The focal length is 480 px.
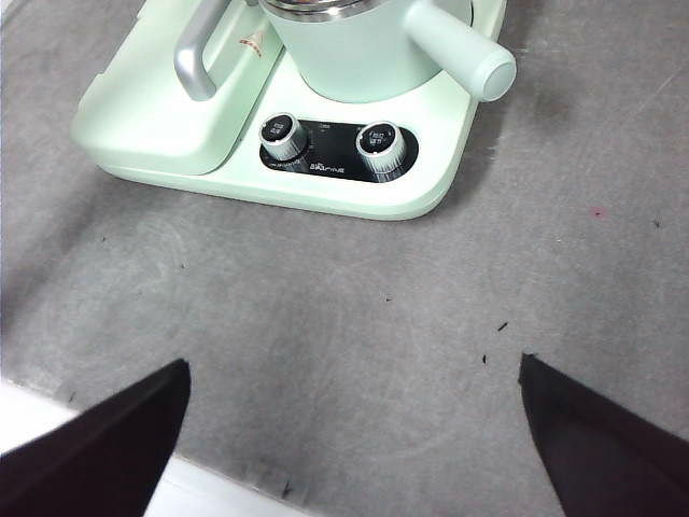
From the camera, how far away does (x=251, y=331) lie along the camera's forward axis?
39.3cm

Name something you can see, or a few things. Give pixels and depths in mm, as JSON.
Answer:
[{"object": "desk", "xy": [355, 312], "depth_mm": 372}]

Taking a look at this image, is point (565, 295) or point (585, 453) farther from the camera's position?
point (565, 295)

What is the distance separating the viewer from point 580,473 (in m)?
0.09

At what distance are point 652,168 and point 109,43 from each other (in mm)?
660

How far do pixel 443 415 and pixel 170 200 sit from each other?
335 millimetres

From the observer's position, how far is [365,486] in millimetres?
317

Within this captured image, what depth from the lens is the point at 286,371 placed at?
36.9cm

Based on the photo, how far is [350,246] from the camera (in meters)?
0.40

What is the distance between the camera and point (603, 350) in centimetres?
30.8

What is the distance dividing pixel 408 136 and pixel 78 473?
31.7cm

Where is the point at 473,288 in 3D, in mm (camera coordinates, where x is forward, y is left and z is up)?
(352, -87, -23)

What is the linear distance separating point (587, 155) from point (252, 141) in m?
0.27

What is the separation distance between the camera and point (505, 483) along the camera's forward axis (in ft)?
0.96

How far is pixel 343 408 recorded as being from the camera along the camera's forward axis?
1.125 feet

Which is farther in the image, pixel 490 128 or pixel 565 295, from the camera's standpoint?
pixel 490 128

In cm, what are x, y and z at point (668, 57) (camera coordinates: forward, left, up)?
(38.6, -25.0, 15.9)

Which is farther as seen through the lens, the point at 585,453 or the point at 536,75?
the point at 536,75
